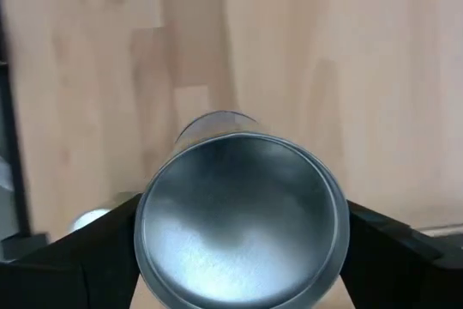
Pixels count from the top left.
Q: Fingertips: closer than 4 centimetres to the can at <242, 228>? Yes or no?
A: Yes
